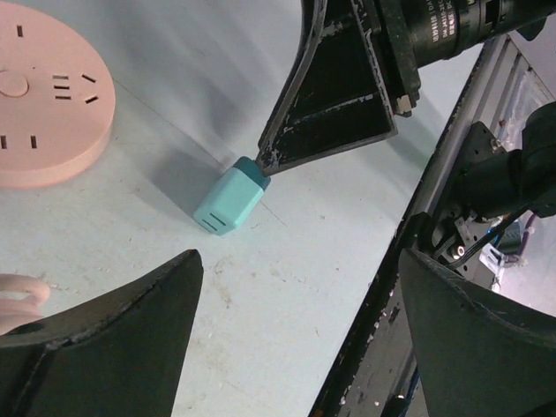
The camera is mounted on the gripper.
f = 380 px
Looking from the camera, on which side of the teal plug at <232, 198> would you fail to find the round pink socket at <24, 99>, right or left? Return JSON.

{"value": "right"}

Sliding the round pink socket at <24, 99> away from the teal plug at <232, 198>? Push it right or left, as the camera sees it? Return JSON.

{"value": "left"}

